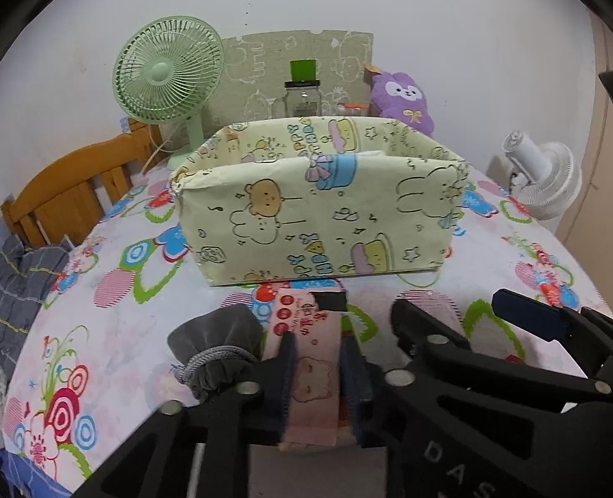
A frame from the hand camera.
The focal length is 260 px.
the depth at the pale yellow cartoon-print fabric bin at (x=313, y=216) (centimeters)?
I'd estimate 15.6 cm.

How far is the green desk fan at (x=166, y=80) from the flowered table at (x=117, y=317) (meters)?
roughly 0.378 m

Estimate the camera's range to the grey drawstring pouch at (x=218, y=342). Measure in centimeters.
Roughly 12.1 cm from the viewpoint.

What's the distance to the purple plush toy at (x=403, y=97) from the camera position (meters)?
Roughly 0.473 m.

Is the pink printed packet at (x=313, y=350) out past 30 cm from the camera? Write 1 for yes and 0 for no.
0

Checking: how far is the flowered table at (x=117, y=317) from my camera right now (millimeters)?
178 mm.

